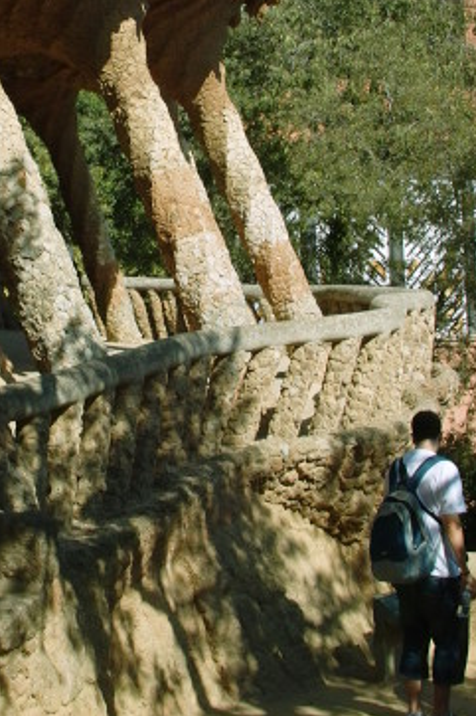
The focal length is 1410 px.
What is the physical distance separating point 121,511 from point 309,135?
44.5 ft

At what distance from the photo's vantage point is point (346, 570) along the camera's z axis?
8.74 m

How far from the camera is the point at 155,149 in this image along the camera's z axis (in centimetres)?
920

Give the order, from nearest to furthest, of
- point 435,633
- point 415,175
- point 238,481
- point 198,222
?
point 435,633 → point 238,481 → point 198,222 → point 415,175

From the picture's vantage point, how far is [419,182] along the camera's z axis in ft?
56.9

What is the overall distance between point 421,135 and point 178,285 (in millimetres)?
8885

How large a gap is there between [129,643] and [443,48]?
15347 millimetres

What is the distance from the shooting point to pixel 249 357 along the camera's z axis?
7988 millimetres

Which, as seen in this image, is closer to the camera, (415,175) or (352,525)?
(352,525)

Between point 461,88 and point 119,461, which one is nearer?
point 119,461

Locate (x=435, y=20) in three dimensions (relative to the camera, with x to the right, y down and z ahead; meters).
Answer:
(3.21, -5.45, 22.79)

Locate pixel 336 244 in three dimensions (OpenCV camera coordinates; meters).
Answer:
(1.36, -1.57, 19.53)

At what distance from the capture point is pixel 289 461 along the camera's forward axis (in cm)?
811

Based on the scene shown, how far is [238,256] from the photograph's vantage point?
63.9 ft

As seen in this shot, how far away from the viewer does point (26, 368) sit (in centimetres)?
1077

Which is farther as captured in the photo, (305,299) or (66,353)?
(305,299)

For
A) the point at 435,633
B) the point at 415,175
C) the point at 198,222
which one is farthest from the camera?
the point at 415,175

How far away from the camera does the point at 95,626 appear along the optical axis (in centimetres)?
568

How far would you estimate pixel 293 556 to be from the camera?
813cm

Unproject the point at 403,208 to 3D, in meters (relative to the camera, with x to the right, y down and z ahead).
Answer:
(2.03, -1.83, 17.36)

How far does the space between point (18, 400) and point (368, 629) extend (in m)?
3.91

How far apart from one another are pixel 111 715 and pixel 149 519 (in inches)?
38.6

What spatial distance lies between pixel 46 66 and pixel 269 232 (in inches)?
121
